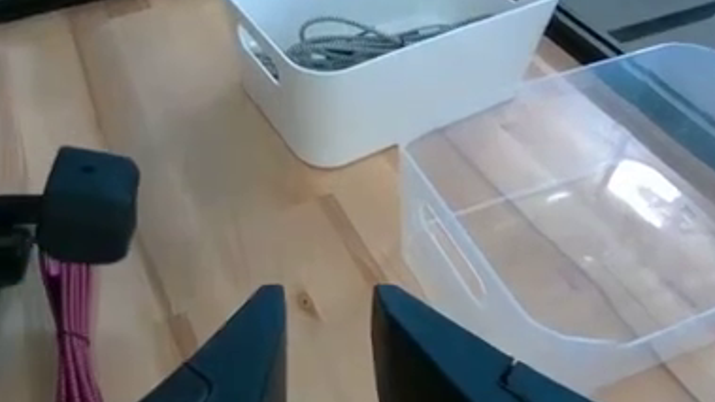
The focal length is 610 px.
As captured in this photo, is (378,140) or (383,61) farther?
(378,140)

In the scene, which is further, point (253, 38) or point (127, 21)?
point (127, 21)

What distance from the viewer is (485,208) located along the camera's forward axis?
378 millimetres

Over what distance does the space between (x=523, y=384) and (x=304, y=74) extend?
0.918 feet

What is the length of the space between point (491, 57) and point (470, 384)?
35.1 centimetres

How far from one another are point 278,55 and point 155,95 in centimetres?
14.1

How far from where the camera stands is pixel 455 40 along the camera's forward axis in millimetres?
364

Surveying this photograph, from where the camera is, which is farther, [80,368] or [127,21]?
[127,21]

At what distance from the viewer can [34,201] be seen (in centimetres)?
25.1

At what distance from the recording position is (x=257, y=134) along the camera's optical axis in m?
0.415

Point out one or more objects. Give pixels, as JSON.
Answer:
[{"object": "clear bin", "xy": [646, 217]}, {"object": "white bin", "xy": [400, 38]}]

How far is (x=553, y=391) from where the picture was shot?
72mm

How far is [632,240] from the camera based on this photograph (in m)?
0.367

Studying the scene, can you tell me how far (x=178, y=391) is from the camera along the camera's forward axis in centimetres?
6.6

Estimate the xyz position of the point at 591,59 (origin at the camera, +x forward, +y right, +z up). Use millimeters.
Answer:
(477, 171, 104)

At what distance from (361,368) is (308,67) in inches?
8.24

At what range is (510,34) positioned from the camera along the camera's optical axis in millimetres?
390

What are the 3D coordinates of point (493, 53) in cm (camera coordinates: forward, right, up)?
(39.6, 8.3, 9.1)
